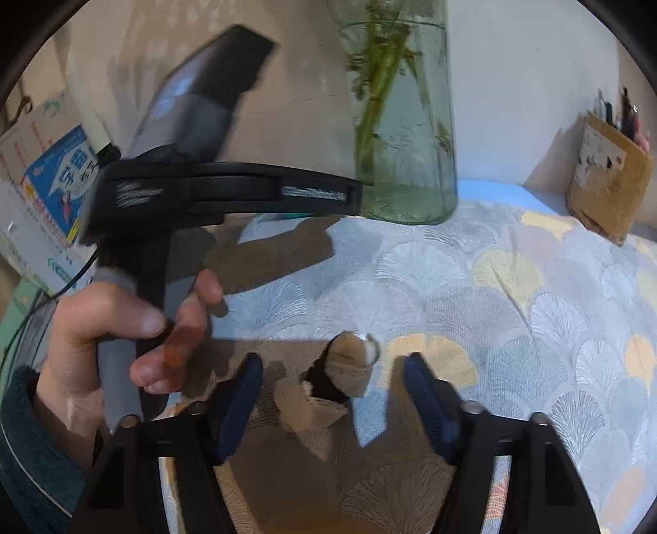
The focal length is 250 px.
More than 3 inches between the camera and pixel column 520, row 277? True or false?
True.

Which one is more in the foreground, pixel column 529, row 375 or pixel column 535, row 278?
pixel column 529, row 375

What is the depth value of pixel column 509, row 298? [inches] No need to be exact.
4

Give the depth of pixel column 410, row 460 relative to the camera. [inches] No need to be exact.
3

Could you check if pixel column 541, row 341 is closer to the camera than 7 inches? True or false?
True.

For this image, determine the depth of pixel column 482, row 393. [inches] No need to be exact.
3

